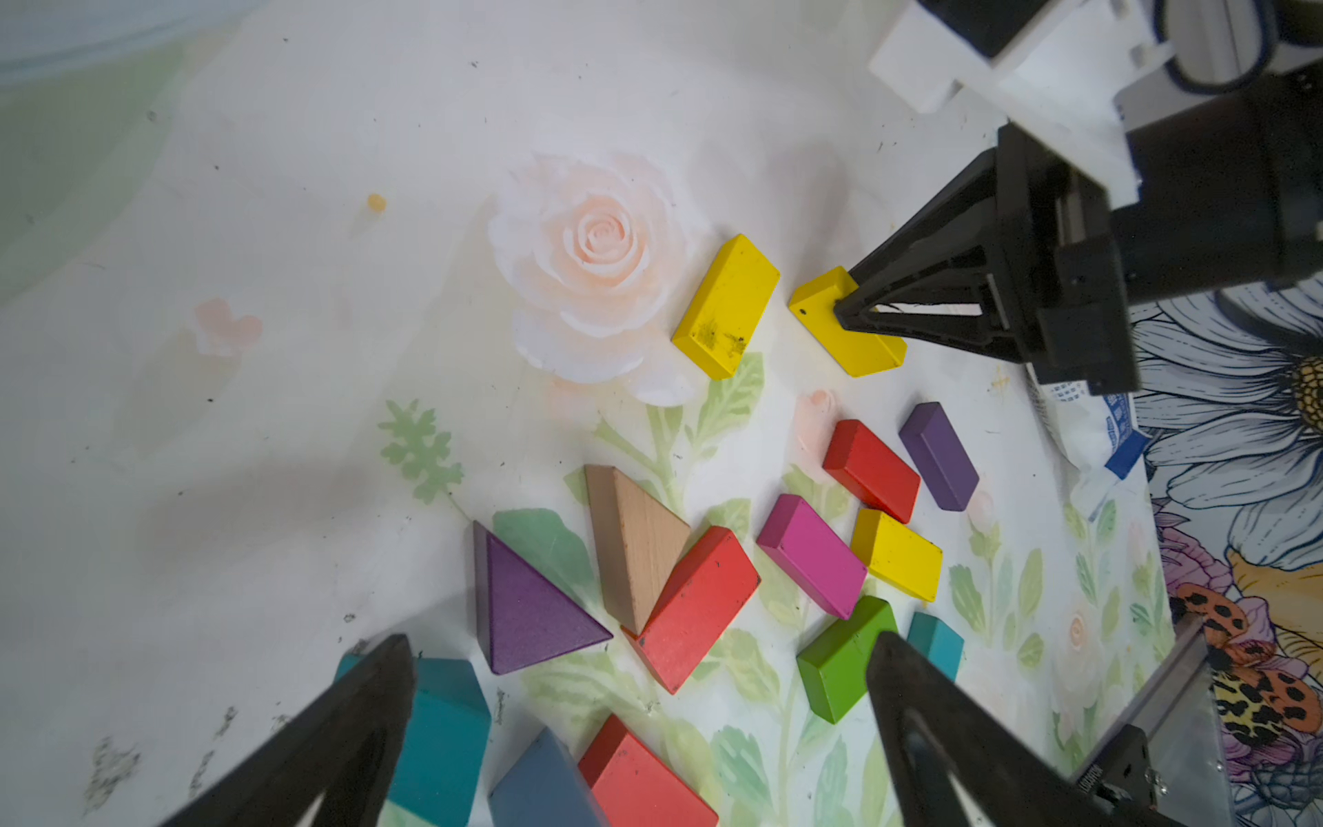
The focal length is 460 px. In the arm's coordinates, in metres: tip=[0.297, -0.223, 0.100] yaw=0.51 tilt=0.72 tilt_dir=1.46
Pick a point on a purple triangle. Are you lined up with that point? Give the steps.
Purple triangle: at (535, 624)
Where the gripper would land if lowered straight down: (557, 581)
Gap right in the picture ≈ -0.007 m
Gap up in the picture ≈ -0.011 m
Picture right, in the arm's axes = (cos(yaw), sin(yaw)) = (cos(0.51), sin(0.51)) = (0.873, 0.488)
Picture up, in the arm's axes = (-sin(yaw), cos(yaw)) = (-0.488, 0.873)
Move = gap right × picture right + gap up × picture up = -0.007 × (0.873, 0.488) + (-0.011) × (-0.488, 0.873) = (-0.001, -0.013) m
Target = tip + move = (0.297, -0.223) + (-0.001, -0.013) = (0.296, -0.236) m
Length of the move = √((-0.001)² + (-0.013)²) = 0.013 m
Lined up (within 0.02 m)? 0.013 < 0.02, so yes
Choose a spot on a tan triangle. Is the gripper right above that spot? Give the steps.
Tan triangle: at (641, 535)
Where the gripper would land if lowered straight down: (557, 581)
Gap right in the picture ≈ 0.031 m
Gap up in the picture ≈ 0.011 m
Picture right, in the arm's axes = (cos(yaw), sin(yaw)) = (cos(0.51), sin(0.51)) = (0.873, 0.488)
Picture up, in the arm's axes = (-sin(yaw), cos(yaw)) = (-0.488, 0.873)
Move = gap right × picture right + gap up × picture up = 0.031 × (0.873, 0.488) + 0.011 × (-0.488, 0.873) = (0.022, 0.025) m
Target = tip + move = (0.297, -0.223) + (0.022, 0.025) = (0.319, -0.198) m
Length of the move = √(0.022² + 0.025²) = 0.033 m
Lined up (within 0.02 m)? 0.033 ≥ 0.02, so no
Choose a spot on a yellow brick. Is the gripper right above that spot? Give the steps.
Yellow brick: at (732, 297)
Where the gripper would land if lowered straight down: (557, 581)
Gap right in the picture ≈ 0.088 m
Gap up in the picture ≈ 0.108 m
Picture right, in the arm's axes = (cos(yaw), sin(yaw)) = (cos(0.51), sin(0.51)) = (0.873, 0.488)
Picture up, in the arm's axes = (-sin(yaw), cos(yaw)) = (-0.488, 0.873)
Move = gap right × picture right + gap up × picture up = 0.088 × (0.873, 0.488) + 0.108 × (-0.488, 0.873) = (0.024, 0.137) m
Target = tip + move = (0.297, -0.223) + (0.024, 0.137) = (0.321, -0.086) m
Length of the move = √(0.024² + 0.137²) = 0.139 m
Lined up (within 0.02 m)? 0.139 ≥ 0.02, so no
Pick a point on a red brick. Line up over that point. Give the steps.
Red brick: at (861, 463)
Where the gripper would land if lowered straight down: (557, 581)
Gap right in the picture ≈ 0.173 m
Gap up in the picture ≈ 0.034 m
Picture right, in the arm's axes = (cos(yaw), sin(yaw)) = (cos(0.51), sin(0.51)) = (0.873, 0.488)
Picture up, in the arm's axes = (-sin(yaw), cos(yaw)) = (-0.488, 0.873)
Move = gap right × picture right + gap up × picture up = 0.173 × (0.873, 0.488) + 0.034 × (-0.488, 0.873) = (0.134, 0.114) m
Target = tip + move = (0.297, -0.223) + (0.134, 0.114) = (0.431, -0.109) m
Length of the move = √(0.134² + 0.114²) = 0.176 m
Already lined up (within 0.02 m)? 0.176 ≥ 0.02, so no
